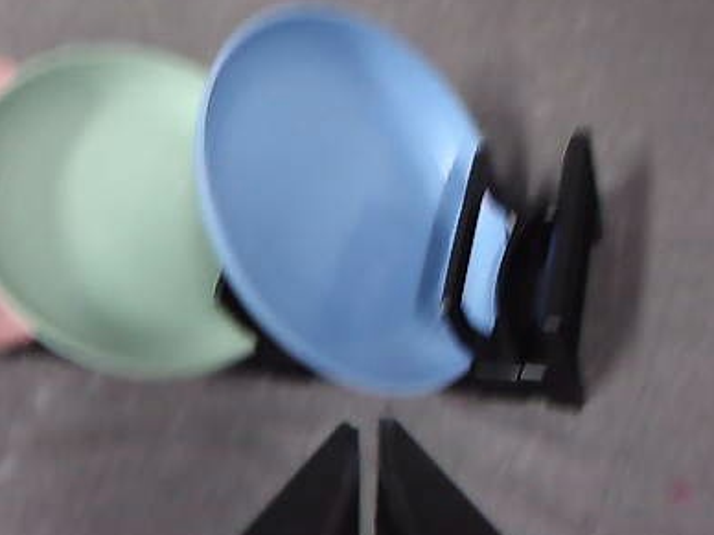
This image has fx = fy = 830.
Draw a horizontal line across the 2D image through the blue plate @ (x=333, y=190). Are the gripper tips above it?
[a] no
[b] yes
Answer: [a]
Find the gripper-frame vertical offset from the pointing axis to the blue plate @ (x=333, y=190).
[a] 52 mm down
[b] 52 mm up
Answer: [a]
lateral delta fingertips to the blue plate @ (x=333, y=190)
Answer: 16 mm to the left.
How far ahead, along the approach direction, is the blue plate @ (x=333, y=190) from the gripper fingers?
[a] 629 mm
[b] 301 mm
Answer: [b]
